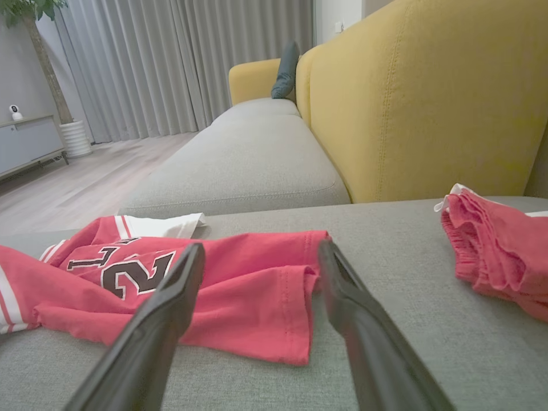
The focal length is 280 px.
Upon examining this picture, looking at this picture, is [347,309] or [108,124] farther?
[108,124]

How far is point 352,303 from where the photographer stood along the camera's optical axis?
77mm

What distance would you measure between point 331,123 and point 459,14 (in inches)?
18.66

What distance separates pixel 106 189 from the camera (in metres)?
1.912

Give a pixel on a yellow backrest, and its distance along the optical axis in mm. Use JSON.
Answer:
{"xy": [434, 97], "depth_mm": 483}

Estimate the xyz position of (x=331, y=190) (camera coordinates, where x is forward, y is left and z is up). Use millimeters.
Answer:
(641, -129, 33)

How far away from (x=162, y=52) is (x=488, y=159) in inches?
151.60

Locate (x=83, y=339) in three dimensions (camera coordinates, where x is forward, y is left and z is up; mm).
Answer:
(223, 166, -116)

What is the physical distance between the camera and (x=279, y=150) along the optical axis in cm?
82.5

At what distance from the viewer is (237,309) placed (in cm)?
21.2

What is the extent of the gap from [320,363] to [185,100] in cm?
398.4

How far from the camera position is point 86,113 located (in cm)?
373.6

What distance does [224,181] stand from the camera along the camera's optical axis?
26.18 inches

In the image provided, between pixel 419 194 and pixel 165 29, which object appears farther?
pixel 165 29

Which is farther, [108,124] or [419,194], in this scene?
[108,124]

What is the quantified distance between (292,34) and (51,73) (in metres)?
2.720

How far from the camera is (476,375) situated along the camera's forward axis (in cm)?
17.7

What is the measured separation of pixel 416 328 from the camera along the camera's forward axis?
0.694ft
